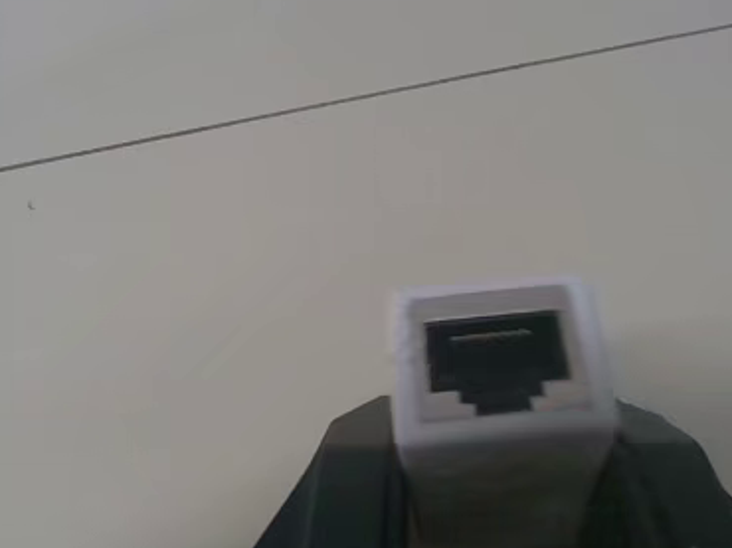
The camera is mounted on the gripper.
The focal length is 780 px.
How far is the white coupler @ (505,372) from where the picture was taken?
7.6 cm.
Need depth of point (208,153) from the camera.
14.6 cm.
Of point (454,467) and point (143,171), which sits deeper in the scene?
Point (143,171).
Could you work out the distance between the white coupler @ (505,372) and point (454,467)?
1.1 cm.
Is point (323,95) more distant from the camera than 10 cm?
Yes.
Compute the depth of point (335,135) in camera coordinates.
14.6 cm.
